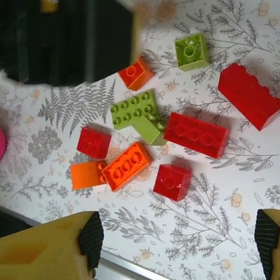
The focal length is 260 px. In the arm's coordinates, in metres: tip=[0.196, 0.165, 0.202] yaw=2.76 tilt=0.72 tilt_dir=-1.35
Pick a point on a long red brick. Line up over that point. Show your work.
Long red brick: at (249, 95)
Spot straight below the gripper: (262, 180)
Error right in the image: about -0.002 m
Error up in the image: about 0.080 m
Image right, in the arm's axes = (cos(yaw), sin(yaw)) = (cos(2.76), sin(2.76)) = (-0.928, 0.372)
Image up, in the arm's axes = (-sin(yaw), cos(yaw)) = (-0.372, -0.928)
Move = error right * image right + error up * image up = -0.002 * (-0.928, 0.372) + 0.080 * (-0.372, -0.928) = (-0.028, -0.075) m
Target = tip + move = (0.196, 0.165) + (-0.028, -0.075) = (0.168, 0.090) m
Distance to move = sqrt((-0.028)^2 + (-0.075)^2) = 0.080 m
Lined up to begin with (within 0.02 m)? 0.080 >= 0.02, so no
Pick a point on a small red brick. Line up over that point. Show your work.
Small red brick: at (173, 181)
Spot straight below the gripper: (262, 180)
Error right in the image: about -0.088 m
Error up in the image: about -0.001 m
Image right, in the arm's axes = (cos(yaw), sin(yaw)) = (cos(2.76), sin(2.76)) = (-0.928, 0.372)
Image up, in the arm's axes = (-sin(yaw), cos(yaw)) = (-0.372, -0.928)
Move = error right * image right + error up * image up = -0.088 * (-0.928, 0.372) + (-0.001) * (-0.372, -0.928) = (0.082, -0.032) m
Target = tip + move = (0.196, 0.165) + (0.082, -0.032) = (0.278, 0.133) m
Distance to move = sqrt(0.082^2 + (-0.032)^2) = 0.088 m
Lined up to begin with (within 0.02 m)? 0.088 >= 0.02, so no
